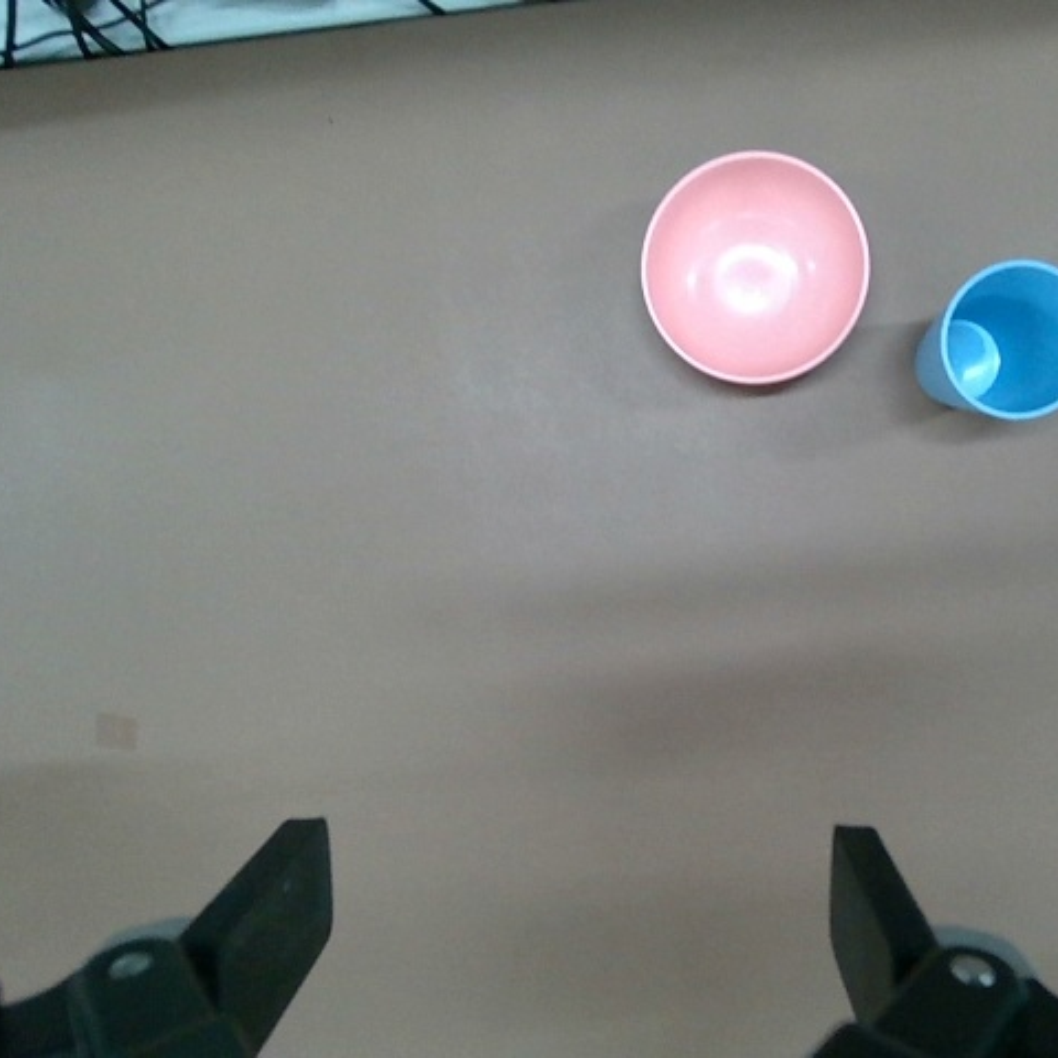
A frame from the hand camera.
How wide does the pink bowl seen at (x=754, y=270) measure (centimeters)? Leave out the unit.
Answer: 13.5
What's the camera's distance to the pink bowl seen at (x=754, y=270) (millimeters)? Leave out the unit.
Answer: 547
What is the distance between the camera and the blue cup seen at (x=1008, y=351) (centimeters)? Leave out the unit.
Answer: 53.7
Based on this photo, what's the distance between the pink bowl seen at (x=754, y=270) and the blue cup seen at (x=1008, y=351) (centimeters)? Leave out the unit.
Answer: 16.9
